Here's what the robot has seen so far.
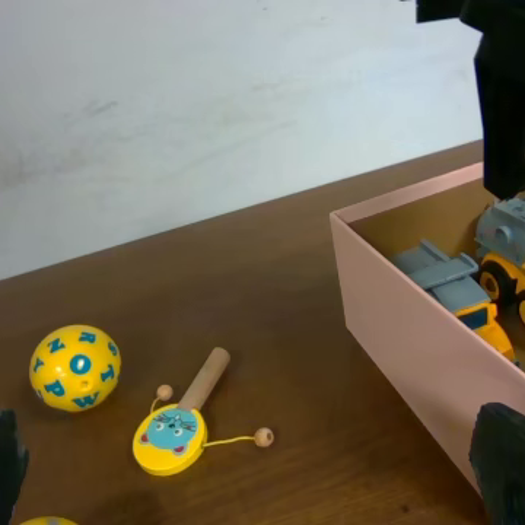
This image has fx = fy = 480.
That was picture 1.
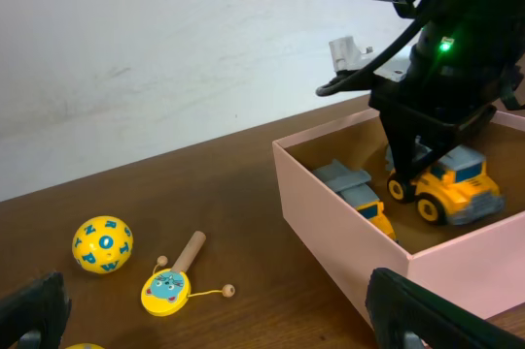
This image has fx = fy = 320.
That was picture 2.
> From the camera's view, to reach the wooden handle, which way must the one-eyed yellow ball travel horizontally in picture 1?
right
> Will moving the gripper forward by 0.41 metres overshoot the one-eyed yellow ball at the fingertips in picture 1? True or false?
true
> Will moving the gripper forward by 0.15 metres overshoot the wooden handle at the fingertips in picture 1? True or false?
false
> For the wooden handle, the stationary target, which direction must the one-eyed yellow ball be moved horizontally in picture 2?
right
